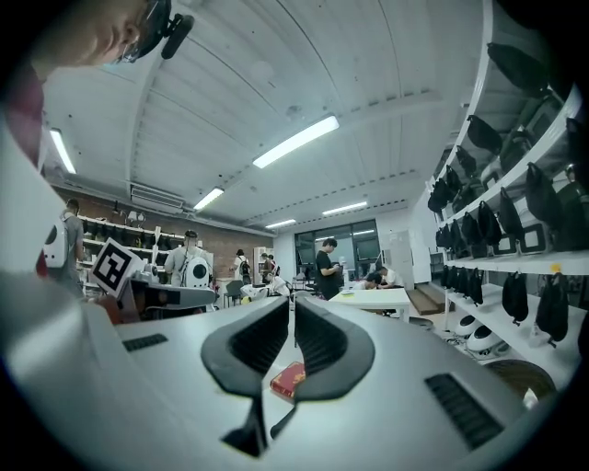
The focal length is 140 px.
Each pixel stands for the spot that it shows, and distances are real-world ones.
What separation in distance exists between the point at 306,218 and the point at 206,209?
340.6 cm

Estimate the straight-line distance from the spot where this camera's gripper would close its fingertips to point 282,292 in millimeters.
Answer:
3660

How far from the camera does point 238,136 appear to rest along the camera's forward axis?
1685mm

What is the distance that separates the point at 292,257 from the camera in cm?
518.1

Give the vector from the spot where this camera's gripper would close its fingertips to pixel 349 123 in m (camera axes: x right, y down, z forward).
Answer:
(0.679, -1.338, 1.258)

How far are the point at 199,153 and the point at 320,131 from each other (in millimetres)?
1933

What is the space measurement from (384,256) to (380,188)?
81.98 inches

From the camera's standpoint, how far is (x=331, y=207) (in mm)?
4256

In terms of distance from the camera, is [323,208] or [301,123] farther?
[323,208]

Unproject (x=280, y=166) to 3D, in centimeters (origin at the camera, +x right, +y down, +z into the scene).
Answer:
(-24.7, -117.3, 243.7)

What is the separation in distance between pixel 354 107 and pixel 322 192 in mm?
2240

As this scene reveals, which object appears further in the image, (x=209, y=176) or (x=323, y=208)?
(x=323, y=208)

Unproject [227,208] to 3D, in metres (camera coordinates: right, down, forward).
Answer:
(-2.023, -0.668, 4.005)

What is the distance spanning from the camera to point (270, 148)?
1.572 m

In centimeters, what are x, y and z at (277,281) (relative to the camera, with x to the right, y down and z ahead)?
(-41.6, 134.3, 343.9)

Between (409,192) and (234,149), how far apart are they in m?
4.607

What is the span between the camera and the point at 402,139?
1656 mm

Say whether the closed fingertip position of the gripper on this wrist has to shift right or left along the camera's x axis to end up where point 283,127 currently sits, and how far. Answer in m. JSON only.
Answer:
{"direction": "left", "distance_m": 0.122}

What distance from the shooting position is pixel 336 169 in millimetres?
2545

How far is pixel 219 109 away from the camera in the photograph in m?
1.223

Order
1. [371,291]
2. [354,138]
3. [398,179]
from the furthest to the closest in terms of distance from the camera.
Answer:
1. [398,179]
2. [354,138]
3. [371,291]

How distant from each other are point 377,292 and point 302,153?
2.308 metres

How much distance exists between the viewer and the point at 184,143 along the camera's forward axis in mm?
1593

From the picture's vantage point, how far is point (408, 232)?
3.522 metres

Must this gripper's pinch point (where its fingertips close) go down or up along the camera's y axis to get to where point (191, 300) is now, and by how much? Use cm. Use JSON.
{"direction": "down", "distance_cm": 4.1}

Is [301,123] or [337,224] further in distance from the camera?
[337,224]

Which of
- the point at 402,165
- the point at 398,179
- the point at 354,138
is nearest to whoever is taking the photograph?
the point at 354,138
